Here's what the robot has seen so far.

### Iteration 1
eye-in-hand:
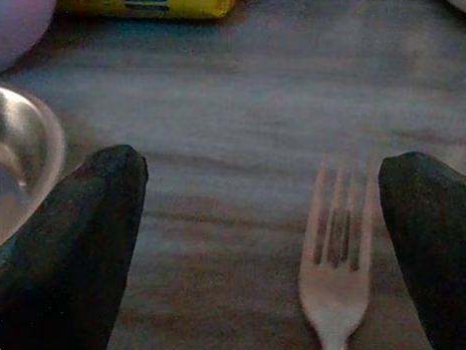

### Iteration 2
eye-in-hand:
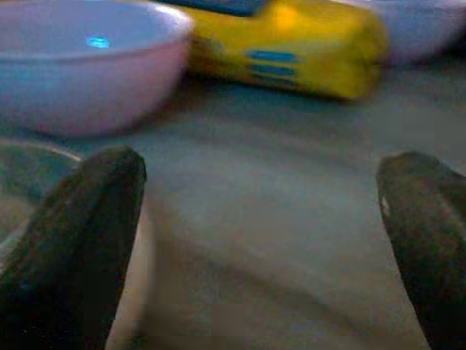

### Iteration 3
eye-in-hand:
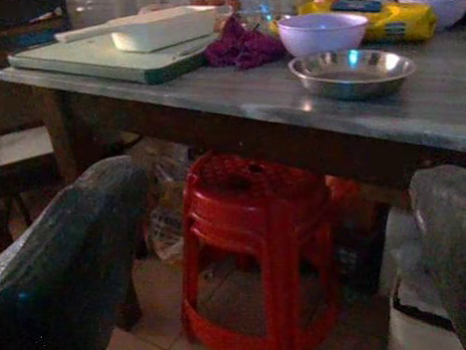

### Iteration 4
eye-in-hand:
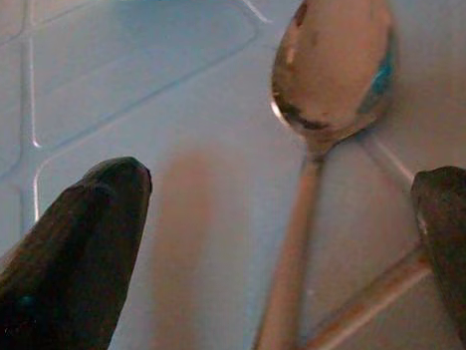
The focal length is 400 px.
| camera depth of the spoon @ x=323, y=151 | 116mm |
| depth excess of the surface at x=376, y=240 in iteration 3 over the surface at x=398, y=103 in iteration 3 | 606mm |
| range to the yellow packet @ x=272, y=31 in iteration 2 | 272mm |
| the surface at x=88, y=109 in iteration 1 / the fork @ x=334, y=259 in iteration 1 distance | 151mm |
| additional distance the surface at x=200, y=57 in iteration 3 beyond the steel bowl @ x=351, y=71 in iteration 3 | 113mm |
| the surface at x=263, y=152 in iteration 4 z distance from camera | 130mm |
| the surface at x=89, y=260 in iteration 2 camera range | 66mm |
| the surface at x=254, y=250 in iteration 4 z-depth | 105mm |
